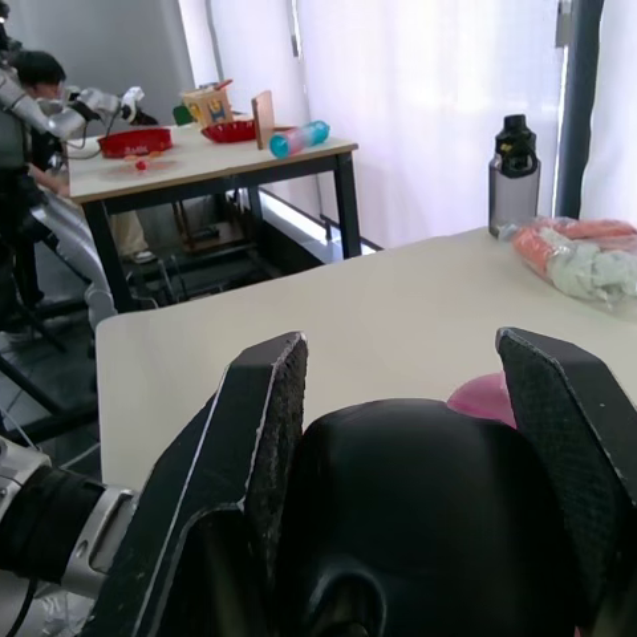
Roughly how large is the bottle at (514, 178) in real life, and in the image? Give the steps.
Actual size ≈ 18.5 cm
Edges: (514, 114), (514, 223)
Size in the image = 223 − 114 = 109 px
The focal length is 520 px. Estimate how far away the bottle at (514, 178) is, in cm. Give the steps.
Distance from the camera = focal length × actual size ÷ size in the image = 520 × 18.5 ÷ 109 = 88.3 cm
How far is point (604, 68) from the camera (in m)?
0.958
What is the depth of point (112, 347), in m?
0.750
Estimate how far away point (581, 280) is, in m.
0.696
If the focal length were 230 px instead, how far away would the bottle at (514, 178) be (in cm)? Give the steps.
Distance from the camera = focal length × actual size ÷ size in the image = 230 × 18.5 ÷ 109 = 39.0 cm
